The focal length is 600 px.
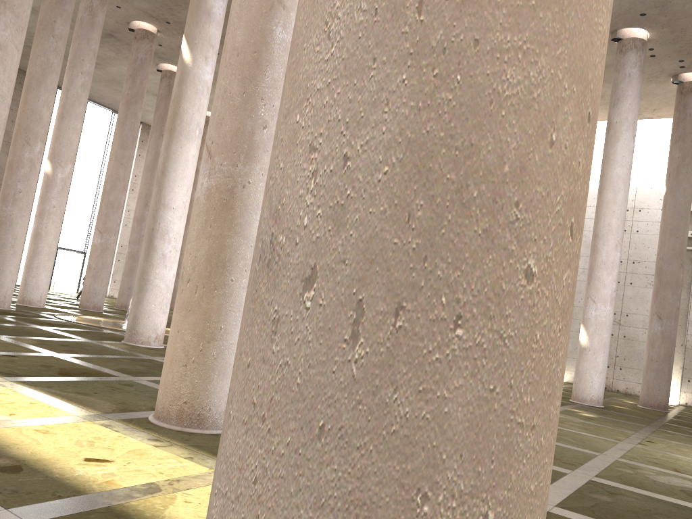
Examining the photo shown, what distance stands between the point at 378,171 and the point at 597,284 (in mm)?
16592

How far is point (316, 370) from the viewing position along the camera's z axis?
1.17 m

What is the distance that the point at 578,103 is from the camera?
1279mm

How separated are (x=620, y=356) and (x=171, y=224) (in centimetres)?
1858

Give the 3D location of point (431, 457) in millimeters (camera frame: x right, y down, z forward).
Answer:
(159, 368, 1114)

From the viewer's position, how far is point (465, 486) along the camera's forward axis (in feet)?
3.70

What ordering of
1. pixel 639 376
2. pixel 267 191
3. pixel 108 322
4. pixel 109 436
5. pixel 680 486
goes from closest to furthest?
1. pixel 267 191
2. pixel 109 436
3. pixel 680 486
4. pixel 108 322
5. pixel 639 376

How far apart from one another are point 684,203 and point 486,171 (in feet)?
66.0

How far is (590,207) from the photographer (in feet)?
82.0

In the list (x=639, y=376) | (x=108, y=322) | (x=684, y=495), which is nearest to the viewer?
(x=684, y=495)

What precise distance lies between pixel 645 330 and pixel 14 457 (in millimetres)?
23548

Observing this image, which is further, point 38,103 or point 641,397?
point 641,397

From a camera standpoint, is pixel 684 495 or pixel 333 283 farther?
pixel 684 495

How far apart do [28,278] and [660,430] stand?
17.6 m

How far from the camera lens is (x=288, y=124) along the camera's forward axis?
1.36 m

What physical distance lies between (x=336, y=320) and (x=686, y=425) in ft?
54.3

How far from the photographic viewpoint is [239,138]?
6.07 m

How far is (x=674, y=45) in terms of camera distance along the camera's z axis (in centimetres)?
1732

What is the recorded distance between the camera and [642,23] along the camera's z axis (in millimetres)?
16487

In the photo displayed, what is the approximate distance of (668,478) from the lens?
294 inches

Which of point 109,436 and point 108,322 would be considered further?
point 108,322

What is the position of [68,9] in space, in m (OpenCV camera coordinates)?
(-7.67, -6.92, 16.56)

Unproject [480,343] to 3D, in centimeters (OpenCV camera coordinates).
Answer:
(26, 16, 115)
